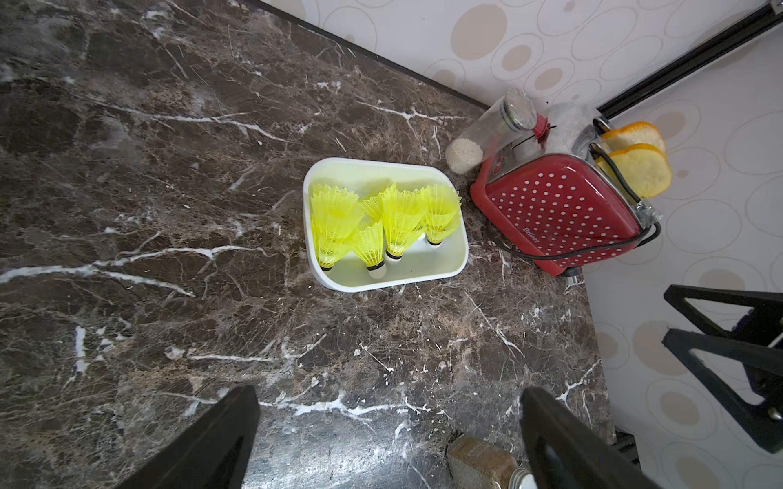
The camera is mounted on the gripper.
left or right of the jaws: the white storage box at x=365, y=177 Left.
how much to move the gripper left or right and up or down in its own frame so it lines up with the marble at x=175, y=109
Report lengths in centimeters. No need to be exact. Left 26 centimeters, then up 8 centimeters.
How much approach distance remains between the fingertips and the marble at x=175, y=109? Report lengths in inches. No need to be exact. 12 inches.
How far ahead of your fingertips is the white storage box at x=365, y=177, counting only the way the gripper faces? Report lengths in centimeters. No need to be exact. 33 centimeters.
